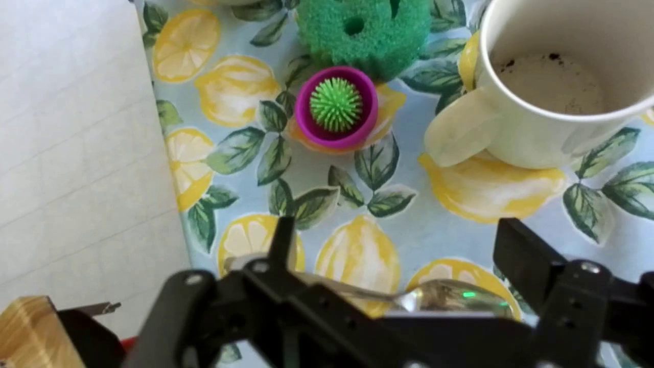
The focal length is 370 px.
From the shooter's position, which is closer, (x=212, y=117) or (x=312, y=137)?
(x=312, y=137)

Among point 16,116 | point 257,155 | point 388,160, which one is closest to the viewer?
point 388,160

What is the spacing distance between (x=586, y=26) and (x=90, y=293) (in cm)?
153.9

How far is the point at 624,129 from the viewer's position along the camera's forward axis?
23.4 centimetres

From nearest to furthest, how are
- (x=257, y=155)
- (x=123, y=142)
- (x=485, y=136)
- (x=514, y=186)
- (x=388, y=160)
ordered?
(x=485, y=136), (x=514, y=186), (x=388, y=160), (x=257, y=155), (x=123, y=142)

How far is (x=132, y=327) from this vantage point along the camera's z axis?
1.236 meters

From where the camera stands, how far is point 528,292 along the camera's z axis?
0.136m

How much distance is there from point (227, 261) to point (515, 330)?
0.819 ft

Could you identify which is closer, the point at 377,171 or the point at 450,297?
the point at 450,297

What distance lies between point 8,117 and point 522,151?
6.588ft

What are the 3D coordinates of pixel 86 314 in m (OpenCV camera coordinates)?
(-0.261, 0.140, 0.404)

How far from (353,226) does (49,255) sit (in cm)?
154.9

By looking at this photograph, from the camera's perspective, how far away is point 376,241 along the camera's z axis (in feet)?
0.885

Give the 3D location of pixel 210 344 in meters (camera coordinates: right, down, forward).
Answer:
(-0.035, 0.048, 0.111)

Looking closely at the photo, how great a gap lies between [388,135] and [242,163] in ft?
0.407

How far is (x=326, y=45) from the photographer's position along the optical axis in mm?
271

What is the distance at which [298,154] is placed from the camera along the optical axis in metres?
0.301

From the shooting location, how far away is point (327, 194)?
0.943 ft

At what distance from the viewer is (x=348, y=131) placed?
0.273 meters

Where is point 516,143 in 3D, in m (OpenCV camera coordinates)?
(0.107, -0.023, 0.212)

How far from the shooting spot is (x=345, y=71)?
268mm

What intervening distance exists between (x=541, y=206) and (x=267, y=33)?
0.259 metres

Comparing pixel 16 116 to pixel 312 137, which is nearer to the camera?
pixel 312 137
